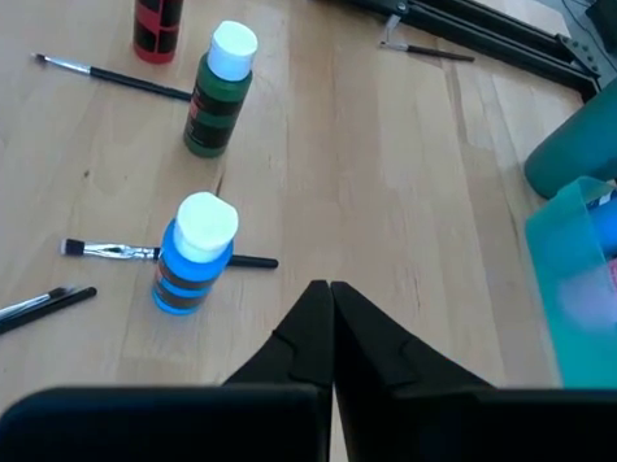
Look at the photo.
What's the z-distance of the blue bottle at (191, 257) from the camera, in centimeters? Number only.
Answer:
18.7
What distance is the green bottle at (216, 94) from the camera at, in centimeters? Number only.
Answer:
25.9
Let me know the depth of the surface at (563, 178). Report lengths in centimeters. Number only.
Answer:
42.6
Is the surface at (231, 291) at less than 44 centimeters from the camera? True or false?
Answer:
true
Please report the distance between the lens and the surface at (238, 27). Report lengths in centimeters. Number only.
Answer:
24.2
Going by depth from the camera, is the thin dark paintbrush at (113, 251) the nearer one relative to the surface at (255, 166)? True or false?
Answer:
true
